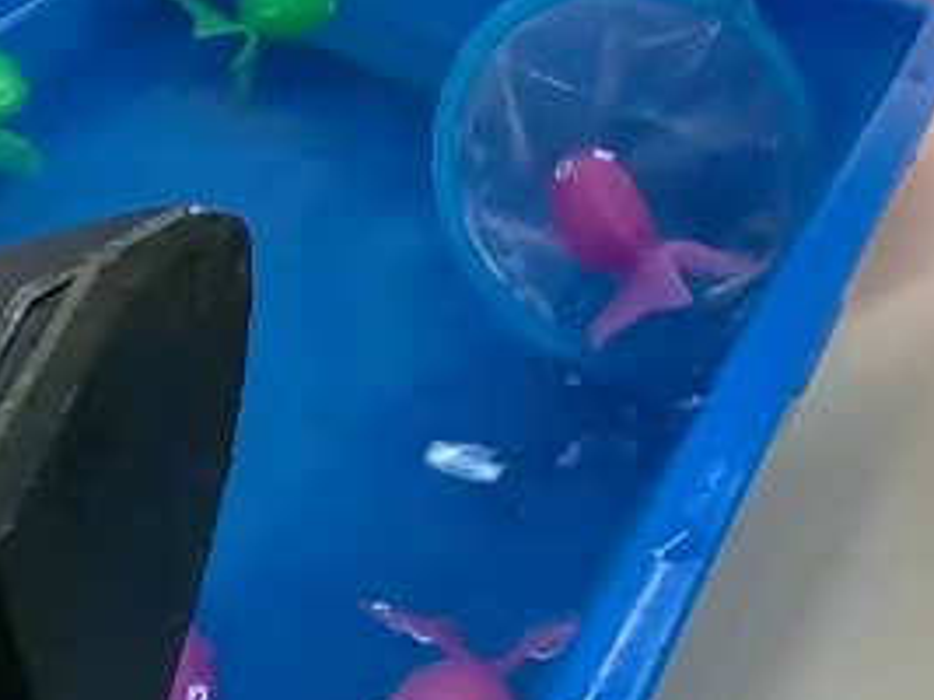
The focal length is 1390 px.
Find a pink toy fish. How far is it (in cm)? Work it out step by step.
Location: (603, 215)
Opposite edges: (598, 147), (673, 305)
Size in the image = √((673 − 598)² + (305 − 147)²) = 175 px
Physical size ≈ 3.3 cm
Depth = focal length × physical size ÷ size in the image = 1390 × 3.3 ÷ 175 = 26.2 cm
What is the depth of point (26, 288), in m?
0.072
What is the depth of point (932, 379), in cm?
32.0
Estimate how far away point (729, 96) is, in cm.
26.2
